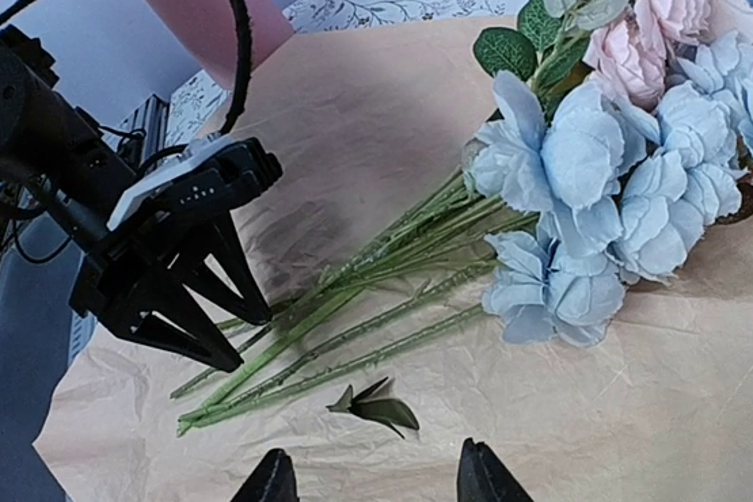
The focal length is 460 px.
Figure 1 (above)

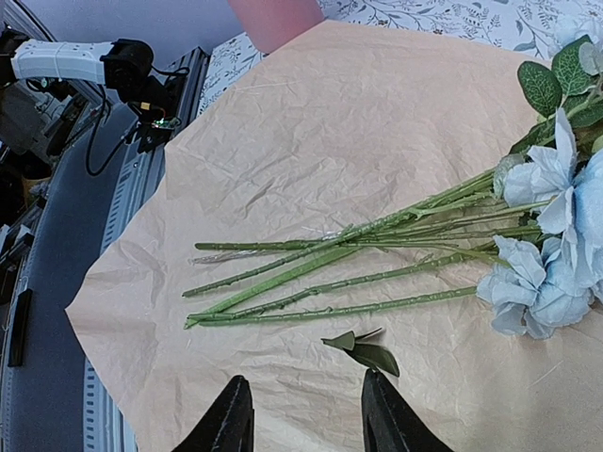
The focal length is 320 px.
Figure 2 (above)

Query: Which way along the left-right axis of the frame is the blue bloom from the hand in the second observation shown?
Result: Right
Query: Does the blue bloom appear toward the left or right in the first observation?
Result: Right
